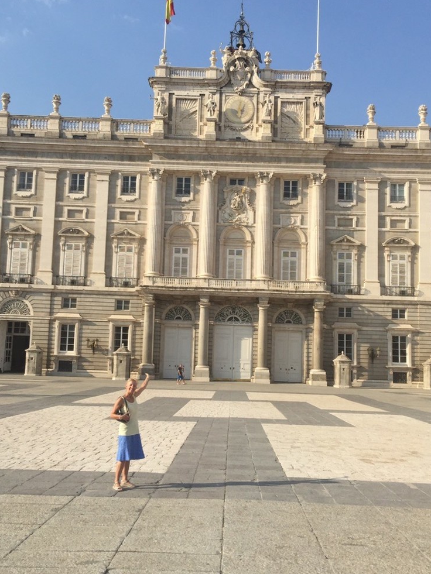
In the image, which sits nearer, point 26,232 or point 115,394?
point 115,394

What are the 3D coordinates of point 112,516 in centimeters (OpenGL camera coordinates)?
(-110, -246, -572)

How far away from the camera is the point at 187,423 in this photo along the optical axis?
1367cm

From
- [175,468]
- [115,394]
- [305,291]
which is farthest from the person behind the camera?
[305,291]

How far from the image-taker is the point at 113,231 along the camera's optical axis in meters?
40.1

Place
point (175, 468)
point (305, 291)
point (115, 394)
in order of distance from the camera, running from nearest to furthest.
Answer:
point (175, 468), point (115, 394), point (305, 291)

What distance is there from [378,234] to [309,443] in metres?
31.1

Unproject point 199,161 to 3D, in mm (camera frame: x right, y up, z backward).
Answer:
(-1119, 9076, -39424)

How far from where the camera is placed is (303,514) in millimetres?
5981

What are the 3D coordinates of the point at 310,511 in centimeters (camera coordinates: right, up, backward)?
(109, -258, -611)

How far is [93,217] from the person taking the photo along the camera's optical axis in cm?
4030

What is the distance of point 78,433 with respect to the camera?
37.8ft

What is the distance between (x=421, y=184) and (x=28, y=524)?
39652mm

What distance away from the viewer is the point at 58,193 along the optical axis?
40544mm

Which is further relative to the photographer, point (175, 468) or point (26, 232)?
point (26, 232)

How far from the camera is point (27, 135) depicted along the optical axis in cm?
4096

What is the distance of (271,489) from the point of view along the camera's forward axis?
23.3ft

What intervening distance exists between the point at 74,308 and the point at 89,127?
1381 centimetres

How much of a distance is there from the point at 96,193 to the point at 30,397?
23.1 metres

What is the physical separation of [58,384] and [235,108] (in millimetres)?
23935

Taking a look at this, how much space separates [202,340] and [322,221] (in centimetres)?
1223

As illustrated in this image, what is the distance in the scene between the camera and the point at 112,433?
11.7 meters

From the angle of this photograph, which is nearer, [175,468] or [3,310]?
[175,468]
